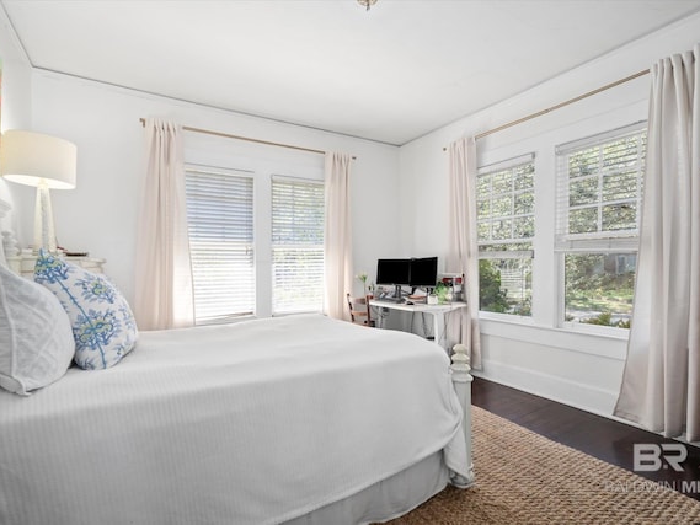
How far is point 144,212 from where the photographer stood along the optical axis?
3.37 meters

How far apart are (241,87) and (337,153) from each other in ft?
4.50

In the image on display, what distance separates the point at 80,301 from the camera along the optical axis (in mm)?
1443

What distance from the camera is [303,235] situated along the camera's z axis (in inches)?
169

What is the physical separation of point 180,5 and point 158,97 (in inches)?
57.4

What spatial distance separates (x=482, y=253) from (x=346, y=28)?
8.05ft

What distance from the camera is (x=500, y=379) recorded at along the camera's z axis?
3558mm

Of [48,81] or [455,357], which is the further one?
[48,81]

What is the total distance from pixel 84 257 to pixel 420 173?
3571mm

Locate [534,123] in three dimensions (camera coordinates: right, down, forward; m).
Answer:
(1.69, -1.27, 3.28)

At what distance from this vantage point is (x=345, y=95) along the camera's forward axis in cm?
347

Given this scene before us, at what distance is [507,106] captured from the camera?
3.51m

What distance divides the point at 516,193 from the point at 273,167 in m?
2.57

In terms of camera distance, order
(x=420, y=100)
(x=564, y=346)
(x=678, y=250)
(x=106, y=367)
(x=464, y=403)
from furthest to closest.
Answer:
(x=420, y=100)
(x=564, y=346)
(x=678, y=250)
(x=464, y=403)
(x=106, y=367)

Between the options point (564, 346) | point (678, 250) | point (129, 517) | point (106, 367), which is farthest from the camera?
point (564, 346)

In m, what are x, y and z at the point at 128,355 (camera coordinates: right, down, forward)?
(-0.95, 0.40, 1.60)

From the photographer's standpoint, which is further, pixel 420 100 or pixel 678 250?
pixel 420 100

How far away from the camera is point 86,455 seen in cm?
104

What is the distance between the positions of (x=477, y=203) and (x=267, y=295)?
2.50 m

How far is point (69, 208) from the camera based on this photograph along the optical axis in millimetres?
3195

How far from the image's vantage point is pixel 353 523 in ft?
4.93

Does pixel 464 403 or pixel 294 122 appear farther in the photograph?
pixel 294 122

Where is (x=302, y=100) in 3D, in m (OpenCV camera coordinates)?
(-0.46, -1.59, 3.59)
